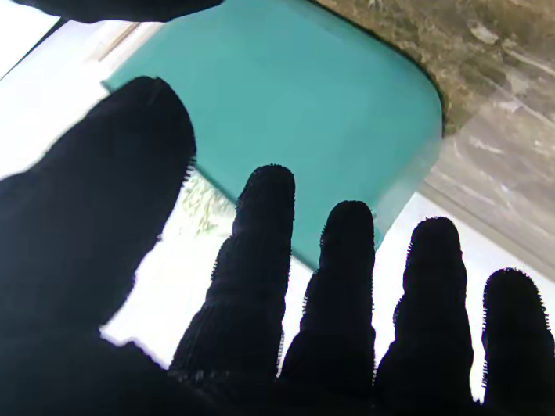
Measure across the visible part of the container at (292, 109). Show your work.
Real span ≈ 14.5 cm
Edges: (217, 191), (357, 27)
Span in pixels = √((357 − 217)² + (191 − 27)²) = 216 px
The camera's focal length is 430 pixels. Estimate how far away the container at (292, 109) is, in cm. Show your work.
Distance from the camera = focal length × real span ÷ span in pixels = 430 × 14.5 ÷ 216 = 28.9 cm
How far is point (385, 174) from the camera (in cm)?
27.6
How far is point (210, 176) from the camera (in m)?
0.277
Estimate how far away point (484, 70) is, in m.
0.243
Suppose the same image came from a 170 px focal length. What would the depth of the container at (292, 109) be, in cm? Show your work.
Distance from the camera = focal length × real span ÷ span in pixels = 170 × 14.5 ÷ 216 = 11.4 cm
